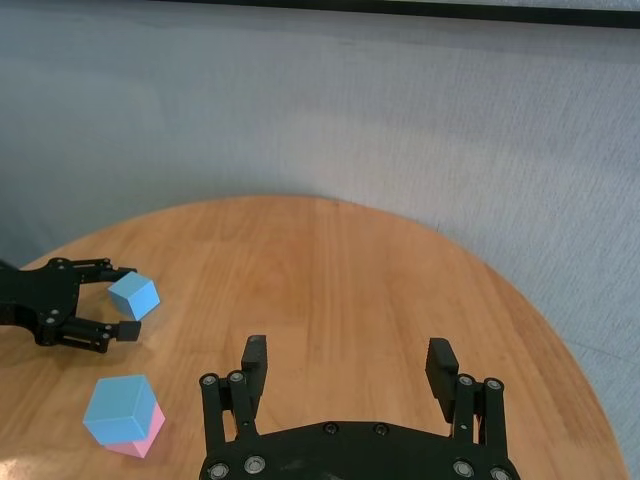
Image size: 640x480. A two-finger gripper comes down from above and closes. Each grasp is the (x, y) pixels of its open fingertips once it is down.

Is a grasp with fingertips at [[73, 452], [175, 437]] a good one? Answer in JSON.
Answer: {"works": true}

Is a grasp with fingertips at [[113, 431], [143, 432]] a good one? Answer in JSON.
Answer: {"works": false, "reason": "too_narrow"}

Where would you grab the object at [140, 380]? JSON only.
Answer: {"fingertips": [[86, 435], [169, 428]]}

